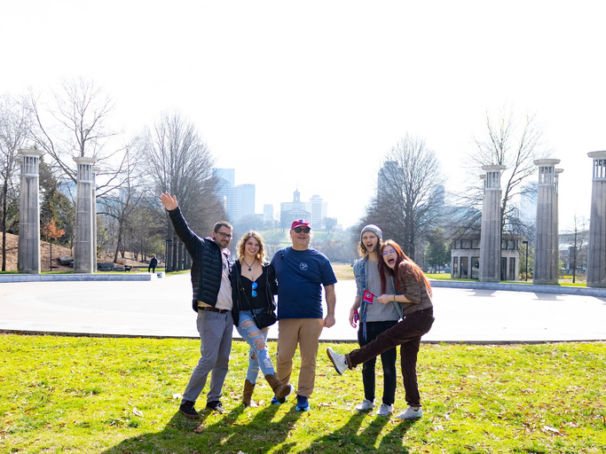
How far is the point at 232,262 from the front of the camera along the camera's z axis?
5671 millimetres

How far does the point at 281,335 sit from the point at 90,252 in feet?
93.2

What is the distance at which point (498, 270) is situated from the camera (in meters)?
28.9

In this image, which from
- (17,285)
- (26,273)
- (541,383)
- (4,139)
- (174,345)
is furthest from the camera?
(4,139)

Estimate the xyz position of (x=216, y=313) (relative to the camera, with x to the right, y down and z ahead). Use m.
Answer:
(-0.88, 0.88, 5.22)

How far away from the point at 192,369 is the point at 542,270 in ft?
81.3

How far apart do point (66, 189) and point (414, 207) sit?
115ft

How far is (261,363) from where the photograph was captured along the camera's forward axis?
16.7 ft

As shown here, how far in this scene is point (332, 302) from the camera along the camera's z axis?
528cm

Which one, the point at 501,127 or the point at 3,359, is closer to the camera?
the point at 3,359

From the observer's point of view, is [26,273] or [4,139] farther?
[4,139]

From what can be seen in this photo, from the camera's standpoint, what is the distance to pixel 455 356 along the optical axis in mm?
8047

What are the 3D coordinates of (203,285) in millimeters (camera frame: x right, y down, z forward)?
(-997, 584, 5150)

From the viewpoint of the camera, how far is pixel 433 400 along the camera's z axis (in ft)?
18.9

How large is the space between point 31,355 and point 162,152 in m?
34.9

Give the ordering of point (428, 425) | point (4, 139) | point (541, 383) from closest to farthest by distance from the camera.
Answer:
point (428, 425)
point (541, 383)
point (4, 139)

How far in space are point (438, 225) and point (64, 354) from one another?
42371 mm

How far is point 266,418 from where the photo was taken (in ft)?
16.8

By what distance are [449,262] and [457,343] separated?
5127 centimetres

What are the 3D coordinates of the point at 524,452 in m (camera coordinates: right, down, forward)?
(1.89, 1.92, 4.33)

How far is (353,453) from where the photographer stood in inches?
169

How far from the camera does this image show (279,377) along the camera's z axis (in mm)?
5390

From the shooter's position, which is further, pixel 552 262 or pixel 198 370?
pixel 552 262
